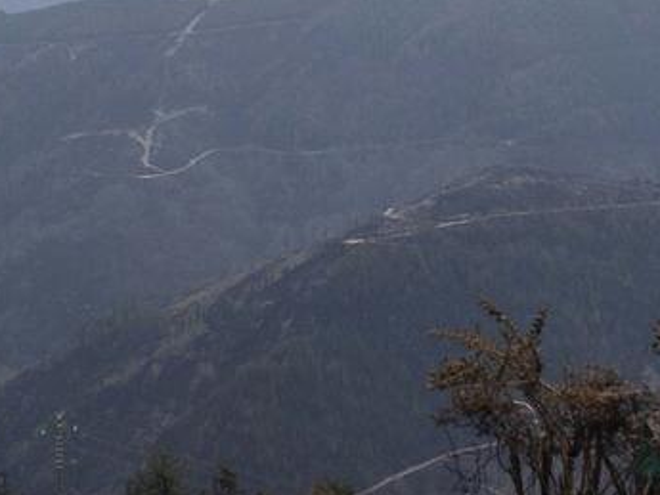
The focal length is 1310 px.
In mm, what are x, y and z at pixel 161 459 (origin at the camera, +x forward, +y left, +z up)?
(56306, 7321, -9249)

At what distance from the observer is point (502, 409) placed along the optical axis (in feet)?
31.5

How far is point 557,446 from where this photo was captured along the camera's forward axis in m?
9.54

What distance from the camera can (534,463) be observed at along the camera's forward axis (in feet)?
31.3

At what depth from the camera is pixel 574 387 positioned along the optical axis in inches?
368

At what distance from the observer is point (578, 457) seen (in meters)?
9.97

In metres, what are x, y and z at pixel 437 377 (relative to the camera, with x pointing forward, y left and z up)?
(9.78, -0.79, -0.97)

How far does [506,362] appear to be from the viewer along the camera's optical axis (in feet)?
31.2

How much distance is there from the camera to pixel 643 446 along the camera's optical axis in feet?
29.3

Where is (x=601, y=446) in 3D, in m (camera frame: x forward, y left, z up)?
(9.16, -1.87, -1.38)

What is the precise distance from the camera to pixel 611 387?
9321 millimetres

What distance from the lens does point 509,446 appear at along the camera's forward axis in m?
9.51
